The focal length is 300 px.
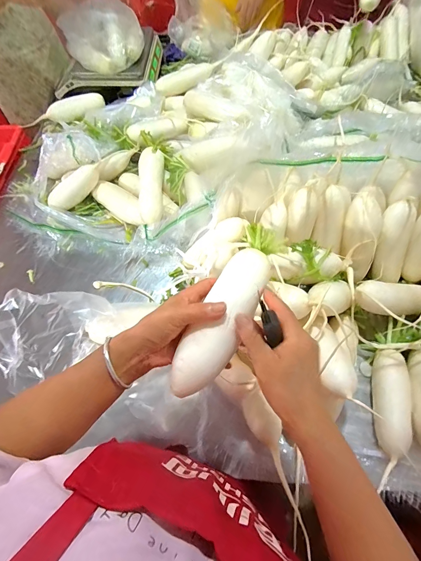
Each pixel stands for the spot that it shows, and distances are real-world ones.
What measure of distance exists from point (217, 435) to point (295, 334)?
0.922 ft

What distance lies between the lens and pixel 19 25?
902 millimetres

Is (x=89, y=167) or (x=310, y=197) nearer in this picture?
(x=310, y=197)

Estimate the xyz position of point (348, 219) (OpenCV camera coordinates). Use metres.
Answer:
(0.256, -0.113, 0.546)

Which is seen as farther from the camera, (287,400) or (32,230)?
(32,230)

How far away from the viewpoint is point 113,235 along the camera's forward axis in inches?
28.02

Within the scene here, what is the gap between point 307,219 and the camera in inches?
21.08

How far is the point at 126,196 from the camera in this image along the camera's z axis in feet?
2.275

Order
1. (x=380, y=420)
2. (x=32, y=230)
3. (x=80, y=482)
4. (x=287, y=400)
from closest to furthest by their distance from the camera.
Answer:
(x=80, y=482)
(x=287, y=400)
(x=380, y=420)
(x=32, y=230)

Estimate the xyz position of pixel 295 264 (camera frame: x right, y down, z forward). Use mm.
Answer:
(146, -28, 506)

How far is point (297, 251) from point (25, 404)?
1.388ft

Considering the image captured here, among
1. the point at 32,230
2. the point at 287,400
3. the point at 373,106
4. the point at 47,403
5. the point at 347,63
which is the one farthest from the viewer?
the point at 347,63

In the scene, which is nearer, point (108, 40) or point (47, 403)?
point (47, 403)

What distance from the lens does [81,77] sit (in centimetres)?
97.5

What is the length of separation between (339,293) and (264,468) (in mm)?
306

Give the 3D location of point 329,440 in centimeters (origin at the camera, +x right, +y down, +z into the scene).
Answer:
(10.3, 13.9, 25.6)

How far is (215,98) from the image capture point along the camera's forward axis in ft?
2.517

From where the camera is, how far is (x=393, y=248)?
0.559 m

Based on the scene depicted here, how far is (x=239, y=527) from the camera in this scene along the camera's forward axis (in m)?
0.254

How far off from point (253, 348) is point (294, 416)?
0.066 meters

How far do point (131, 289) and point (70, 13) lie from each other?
929 millimetres

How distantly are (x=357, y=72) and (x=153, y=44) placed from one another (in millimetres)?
738

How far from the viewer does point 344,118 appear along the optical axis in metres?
0.786
